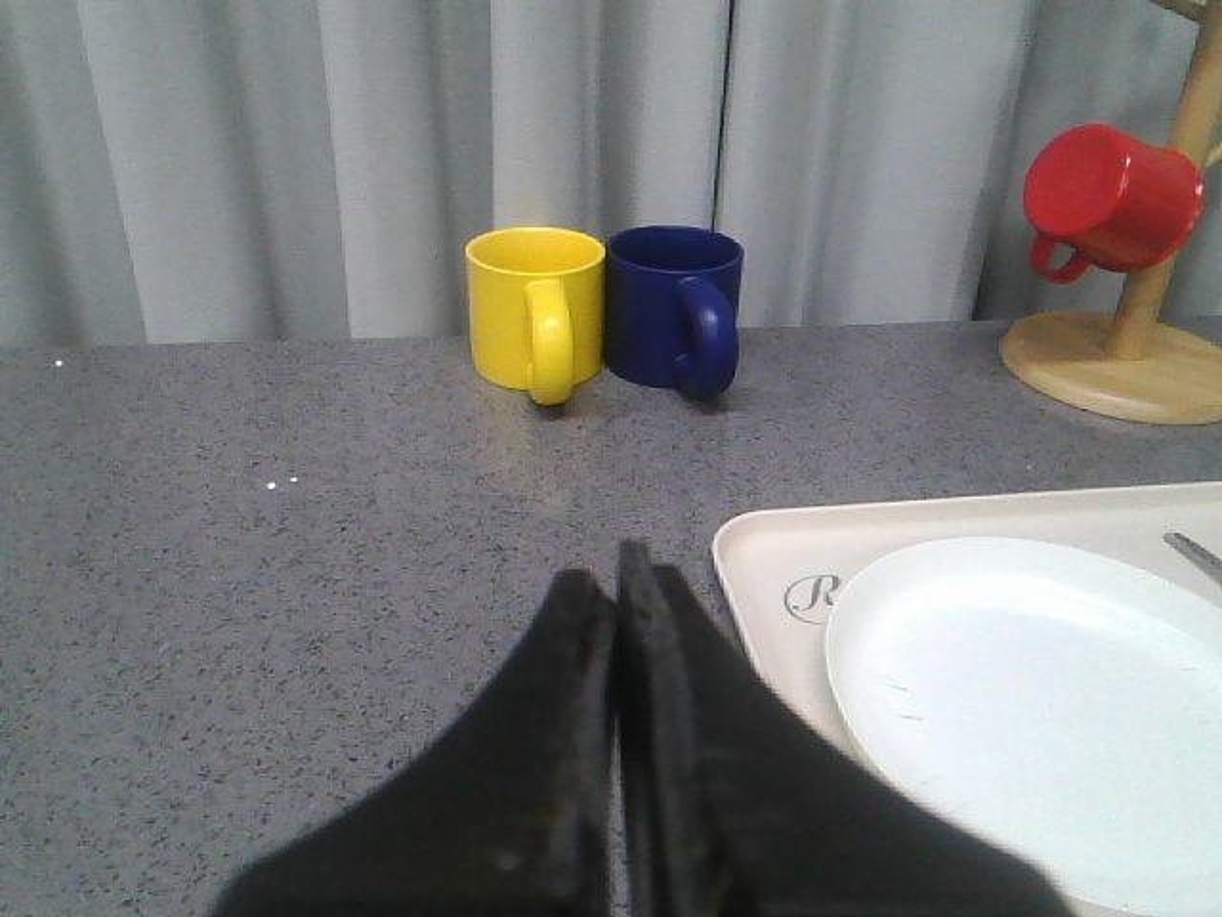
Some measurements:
Would a 50 mm gap between the fingers be too small for the yellow mug seen at <531, 276>?
Yes.
is the white plate seen at <1028, 686> left or right of the blue mug seen at <673, 276> in this picture?
Right.
Which is it in the photo: is the white plate seen at <1028, 686> up or down from the red mug seen at <1121, 199>?
Down.
Does moving the white plate seen at <1028, 686> to where the yellow mug seen at <531, 276> is mean moving it farther from the camera or closer to the camera?
Farther.
